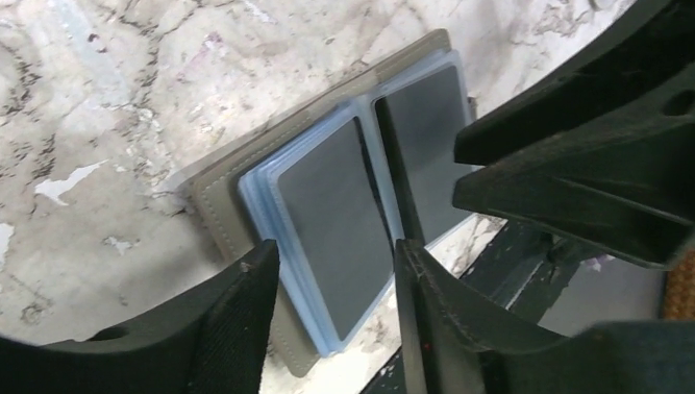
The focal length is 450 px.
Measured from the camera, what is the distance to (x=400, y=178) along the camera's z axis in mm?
216

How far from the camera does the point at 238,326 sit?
0.325 ft

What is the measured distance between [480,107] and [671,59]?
0.125 metres

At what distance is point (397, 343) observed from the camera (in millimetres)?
264

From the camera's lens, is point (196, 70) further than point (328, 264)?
No

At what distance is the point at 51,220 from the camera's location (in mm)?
136

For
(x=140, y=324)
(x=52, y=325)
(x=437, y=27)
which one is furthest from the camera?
(x=437, y=27)

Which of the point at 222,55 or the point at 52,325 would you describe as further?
the point at 222,55

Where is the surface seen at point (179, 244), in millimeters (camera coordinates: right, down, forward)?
(-60, 17, 164)

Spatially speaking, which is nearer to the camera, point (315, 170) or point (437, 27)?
point (315, 170)

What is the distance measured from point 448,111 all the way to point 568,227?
0.286 feet

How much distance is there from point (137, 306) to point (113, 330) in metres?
0.090

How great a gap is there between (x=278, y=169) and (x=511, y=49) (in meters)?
0.199

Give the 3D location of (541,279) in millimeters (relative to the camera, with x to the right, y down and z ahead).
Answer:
(165, 70, 378)

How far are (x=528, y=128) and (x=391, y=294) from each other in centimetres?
11.8

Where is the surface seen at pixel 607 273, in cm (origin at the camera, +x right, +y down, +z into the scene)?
(29.5, 8.7, 50.2)

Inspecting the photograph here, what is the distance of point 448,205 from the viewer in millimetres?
246

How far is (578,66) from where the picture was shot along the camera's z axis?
16.7cm

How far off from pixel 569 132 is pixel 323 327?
0.123 metres

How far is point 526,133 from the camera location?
185 mm

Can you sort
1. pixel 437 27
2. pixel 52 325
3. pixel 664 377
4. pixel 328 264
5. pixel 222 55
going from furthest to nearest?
pixel 437 27, pixel 328 264, pixel 222 55, pixel 52 325, pixel 664 377

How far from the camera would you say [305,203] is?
0.175 m

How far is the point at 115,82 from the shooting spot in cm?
14.0
